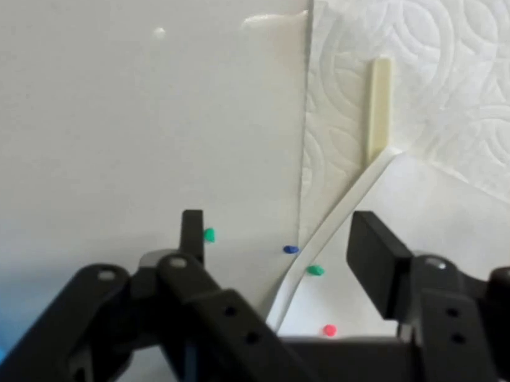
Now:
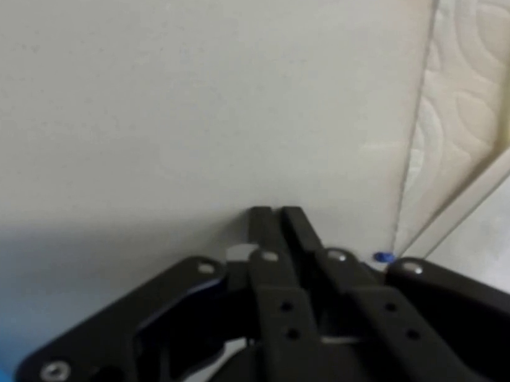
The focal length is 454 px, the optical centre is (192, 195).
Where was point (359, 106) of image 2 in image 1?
[261, 137]
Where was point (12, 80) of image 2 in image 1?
[12, 119]
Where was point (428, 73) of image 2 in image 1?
[308, 114]
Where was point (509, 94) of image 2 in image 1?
[365, 129]
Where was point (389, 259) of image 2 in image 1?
[295, 251]
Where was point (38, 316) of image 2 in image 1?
[28, 300]
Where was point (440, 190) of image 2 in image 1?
[327, 198]
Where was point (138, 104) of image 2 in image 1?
[103, 136]
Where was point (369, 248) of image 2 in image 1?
[280, 243]
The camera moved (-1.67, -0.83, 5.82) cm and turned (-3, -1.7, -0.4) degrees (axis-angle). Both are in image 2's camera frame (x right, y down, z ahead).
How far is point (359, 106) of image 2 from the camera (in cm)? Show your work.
In image 1: (261, 137)
Lens distortion: small
With the camera's turn undone = (261, 137) rotated by (3, 1.7, 0.4) degrees = (276, 113)
Disparity in x = 276 - 359 = -83 px
Pixels from centre = 276 - 192 = 84 px
Depth = (focal length * move right - pixels from centre * move ahead) / disparity = (454 * (-1.67) - 84 * 5.82) / (-83) = (-758.18 - 488.88) / (-83) = -1247.06 / (-83) = 15.0 cm
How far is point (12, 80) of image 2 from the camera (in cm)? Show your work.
In image 1: (12, 119)
Lens distortion: small
With the camera's turn undone = (12, 119) rotated by (3, 1.7, 0.4) degrees = (26, 94)
Disparity in x = 26 - 12 = 14 px
Pixels from centre = 26 - 192 = -166 px
Depth = (focal length * move right - pixels from centre * move ahead) / disparity = (454 * (-1.67) - (-166) * 5.82) / 14 = (-758.18 - (-966.12)) / 14 = 207.94 / 14 = 14.9 cm
